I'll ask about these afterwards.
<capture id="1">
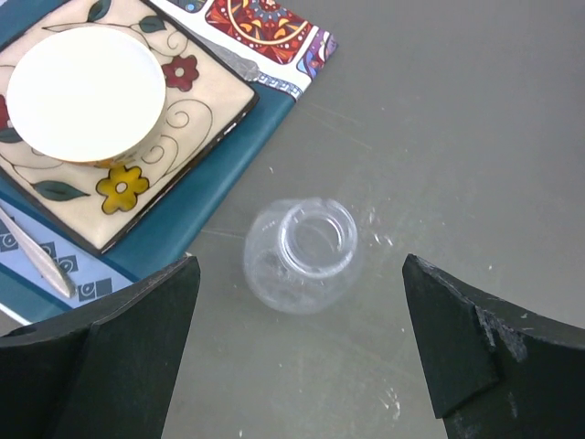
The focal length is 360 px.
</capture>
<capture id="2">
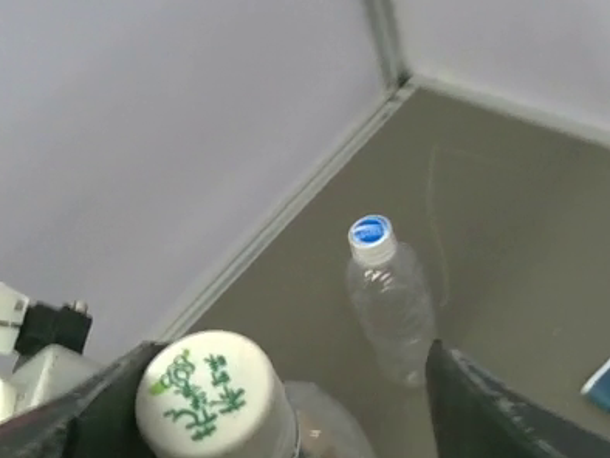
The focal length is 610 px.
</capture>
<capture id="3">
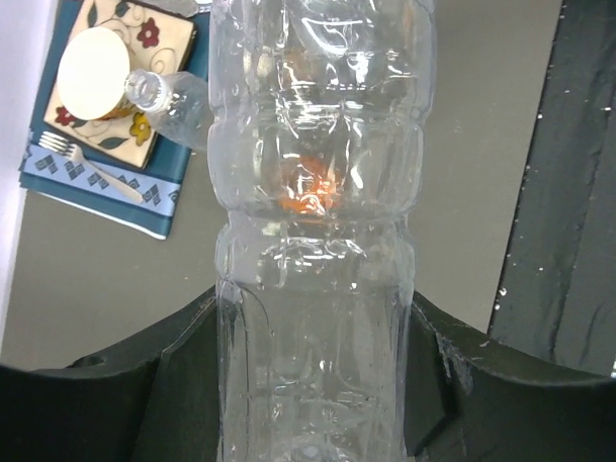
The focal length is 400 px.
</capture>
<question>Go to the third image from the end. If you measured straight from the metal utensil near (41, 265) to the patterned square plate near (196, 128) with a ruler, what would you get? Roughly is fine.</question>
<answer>Roughly 7 inches in a straight line.</answer>
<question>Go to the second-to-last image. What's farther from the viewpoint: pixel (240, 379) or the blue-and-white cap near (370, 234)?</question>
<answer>The blue-and-white cap near (370, 234).</answer>
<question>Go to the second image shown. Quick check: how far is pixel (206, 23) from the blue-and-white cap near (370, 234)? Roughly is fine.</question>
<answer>Approximately 14 inches.</answer>
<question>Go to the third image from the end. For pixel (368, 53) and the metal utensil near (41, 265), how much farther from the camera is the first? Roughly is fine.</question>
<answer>Around 4 inches, I think.</answer>
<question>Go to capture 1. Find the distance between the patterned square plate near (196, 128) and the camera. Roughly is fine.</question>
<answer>It's about 13 inches away.</answer>
